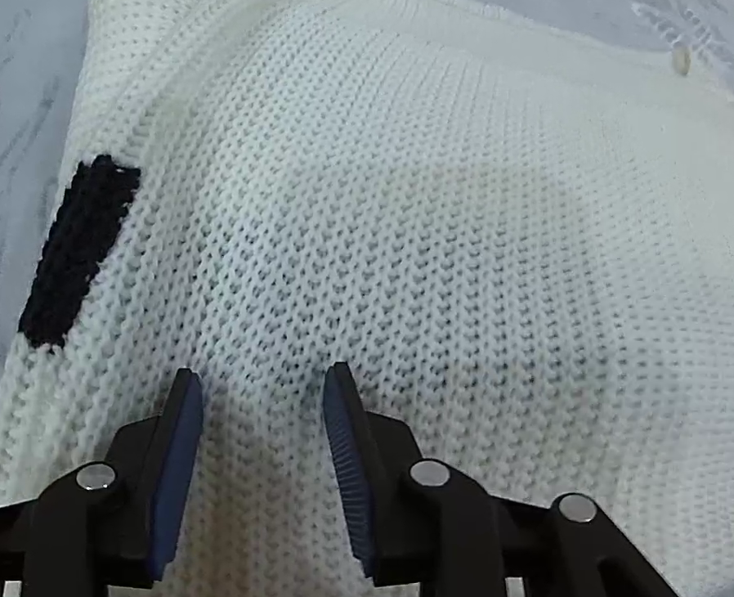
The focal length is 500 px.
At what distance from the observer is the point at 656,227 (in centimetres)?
17.5

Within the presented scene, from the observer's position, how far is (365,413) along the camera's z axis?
0.338 feet

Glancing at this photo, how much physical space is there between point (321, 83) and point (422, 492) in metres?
0.13

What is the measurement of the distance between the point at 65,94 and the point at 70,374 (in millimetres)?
125

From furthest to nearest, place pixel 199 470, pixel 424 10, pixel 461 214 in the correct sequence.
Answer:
pixel 424 10, pixel 461 214, pixel 199 470

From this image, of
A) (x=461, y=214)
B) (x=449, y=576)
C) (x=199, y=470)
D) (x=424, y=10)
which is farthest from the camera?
(x=424, y=10)

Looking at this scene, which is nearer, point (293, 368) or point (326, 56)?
point (293, 368)

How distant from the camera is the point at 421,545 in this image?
0.07 meters

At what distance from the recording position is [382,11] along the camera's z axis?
0.611 ft

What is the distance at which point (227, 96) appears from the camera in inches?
5.71

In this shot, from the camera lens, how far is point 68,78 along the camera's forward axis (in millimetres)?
162

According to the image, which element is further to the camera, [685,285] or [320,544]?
[685,285]

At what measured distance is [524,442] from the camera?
13.5cm

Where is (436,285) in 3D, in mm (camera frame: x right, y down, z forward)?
(20, -3, 142)

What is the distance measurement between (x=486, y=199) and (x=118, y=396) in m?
0.12

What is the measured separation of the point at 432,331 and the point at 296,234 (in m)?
0.05

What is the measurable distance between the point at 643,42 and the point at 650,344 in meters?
0.23

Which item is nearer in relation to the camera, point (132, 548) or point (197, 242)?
point (132, 548)

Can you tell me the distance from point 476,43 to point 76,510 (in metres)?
0.21

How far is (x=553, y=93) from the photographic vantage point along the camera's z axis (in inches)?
7.58

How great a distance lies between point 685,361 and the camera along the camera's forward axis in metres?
0.14

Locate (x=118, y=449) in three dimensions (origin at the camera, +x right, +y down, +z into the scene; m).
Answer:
(-0.045, 0.030, 0.084)

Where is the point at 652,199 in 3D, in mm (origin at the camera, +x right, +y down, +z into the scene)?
(120, -36, 182)
